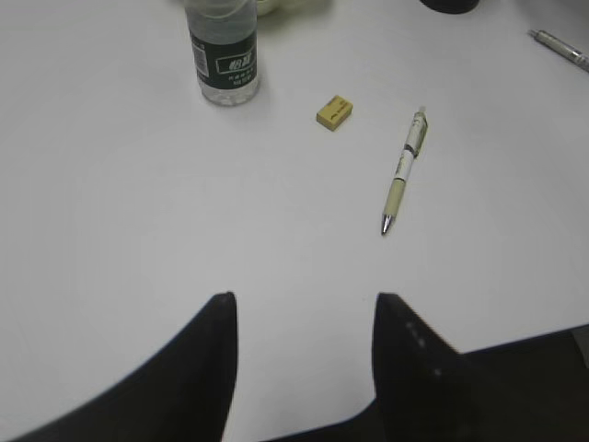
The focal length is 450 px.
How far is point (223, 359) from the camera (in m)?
0.10
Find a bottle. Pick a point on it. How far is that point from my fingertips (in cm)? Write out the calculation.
Where the fingertips would meet: at (305, 338), depth ≈ 12.0 cm
Bottle: at (222, 25), depth ≈ 36.6 cm
Ahead = object depth − fingertip depth = 36.6 − 12.0 = 24.6 cm
Right of the fingertips ≈ -6.1 cm
Down from the fingertips ≈ -18.0 cm
Total distance = √(ahead² + right² + down²) = √(24.6² + (-6.1)² + (-18.0)²) = 31.1 cm
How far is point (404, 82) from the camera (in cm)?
46.8
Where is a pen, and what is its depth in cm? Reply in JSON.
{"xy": [411, 147], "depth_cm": 41.5}
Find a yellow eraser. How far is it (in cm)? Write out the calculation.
Position in the image: (336, 110)
Edge pixels: (322, 124), (346, 101)
Span in pixels = √((346 − 322)² + (124 − 101)²) = 33 px
Real span ≈ 3.3 cm
Distance from the camera = focal length × real span / span in pixels = 450 × 3.3 / 33 = 45.0 cm
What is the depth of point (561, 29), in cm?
52.0
